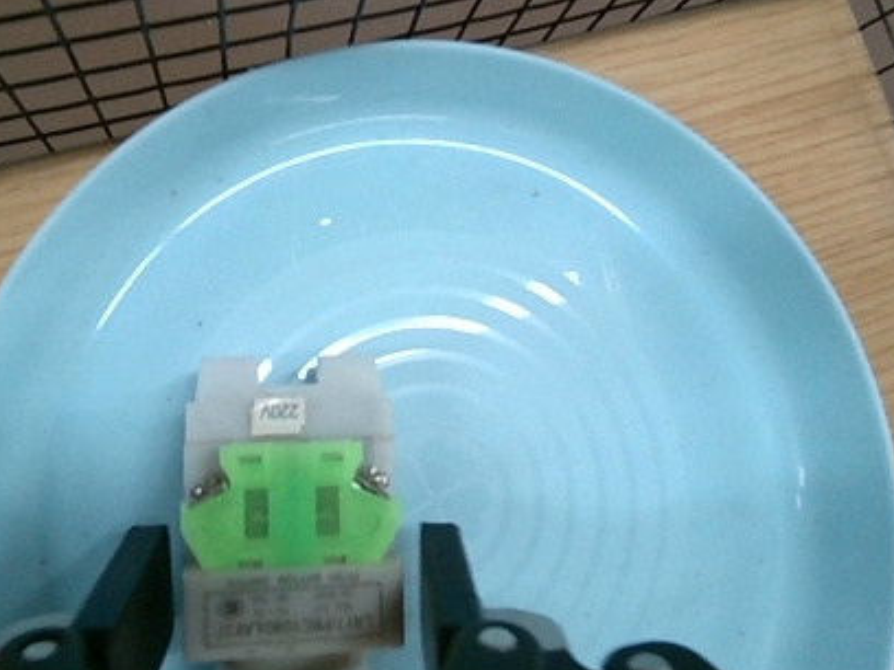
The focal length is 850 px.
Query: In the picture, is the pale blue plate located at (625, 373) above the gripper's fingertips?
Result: yes
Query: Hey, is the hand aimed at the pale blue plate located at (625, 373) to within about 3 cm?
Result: no
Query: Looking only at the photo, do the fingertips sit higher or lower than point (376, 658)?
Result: higher
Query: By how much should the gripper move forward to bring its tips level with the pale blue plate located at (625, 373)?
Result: 2.3 cm
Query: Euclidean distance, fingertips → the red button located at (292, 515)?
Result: 3.1 cm
